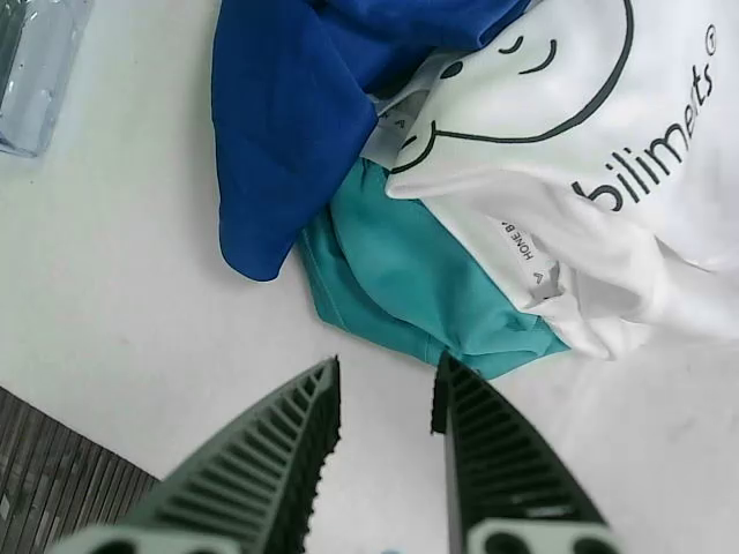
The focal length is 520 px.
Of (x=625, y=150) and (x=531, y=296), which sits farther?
(x=531, y=296)

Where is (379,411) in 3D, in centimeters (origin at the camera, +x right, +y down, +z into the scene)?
(0.5, 7.5, 29.0)

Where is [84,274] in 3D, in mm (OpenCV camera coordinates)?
(-182, -2, 334)

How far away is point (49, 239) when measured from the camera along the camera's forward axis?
0.340 meters

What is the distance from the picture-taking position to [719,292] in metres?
0.219

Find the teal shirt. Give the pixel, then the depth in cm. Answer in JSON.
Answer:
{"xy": [404, 278], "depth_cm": 25.4}

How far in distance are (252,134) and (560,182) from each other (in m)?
0.140

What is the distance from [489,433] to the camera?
3.99 inches

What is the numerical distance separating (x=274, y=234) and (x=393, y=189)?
83 mm

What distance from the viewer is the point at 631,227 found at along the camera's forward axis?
18.4cm

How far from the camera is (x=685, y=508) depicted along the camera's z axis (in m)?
0.254

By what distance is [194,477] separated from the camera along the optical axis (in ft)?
0.284

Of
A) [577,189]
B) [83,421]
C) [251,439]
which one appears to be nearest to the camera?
[251,439]

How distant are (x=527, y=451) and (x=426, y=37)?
175 mm

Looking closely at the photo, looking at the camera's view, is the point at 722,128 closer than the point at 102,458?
Yes

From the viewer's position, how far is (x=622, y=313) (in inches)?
8.21

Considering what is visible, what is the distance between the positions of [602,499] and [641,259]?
0.143 m

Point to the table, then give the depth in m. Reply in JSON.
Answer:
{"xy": [140, 290], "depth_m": 0.324}

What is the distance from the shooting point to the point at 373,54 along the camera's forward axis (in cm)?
22.8
